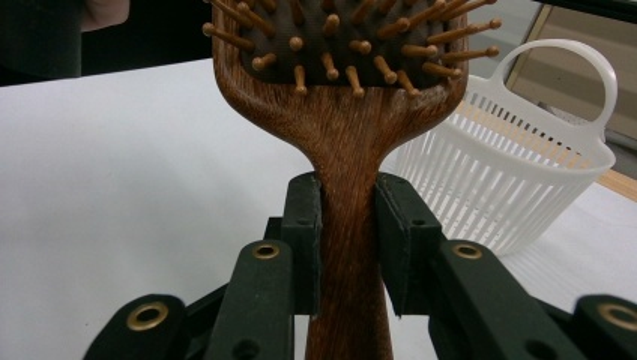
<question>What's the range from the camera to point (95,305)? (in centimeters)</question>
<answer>19.1 cm</answer>
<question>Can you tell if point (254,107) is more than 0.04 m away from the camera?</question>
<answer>yes</answer>
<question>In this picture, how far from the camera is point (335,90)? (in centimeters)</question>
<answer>8.9 cm</answer>
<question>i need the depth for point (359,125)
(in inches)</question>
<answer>3.5 in</answer>
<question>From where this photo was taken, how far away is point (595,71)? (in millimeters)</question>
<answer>1111 mm</answer>
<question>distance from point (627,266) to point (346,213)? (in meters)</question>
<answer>0.302 m</answer>
